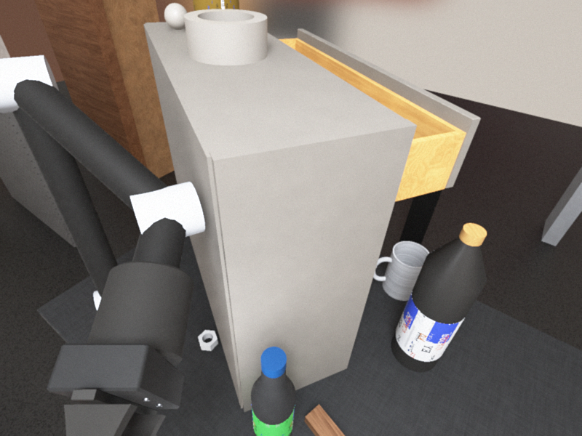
As for the point at (46, 152) and the ball at (175, 16), the farther away is the ball at (175, 16).
Seen from the camera, the bottle at (440, 300) lies at a depth of 50.5 centimeters.
Measured from the camera, the point at (433, 358) is 59.9 centimeters away.
From where the picture was taken, the point at (27, 147) is about 171.2 centimeters away.
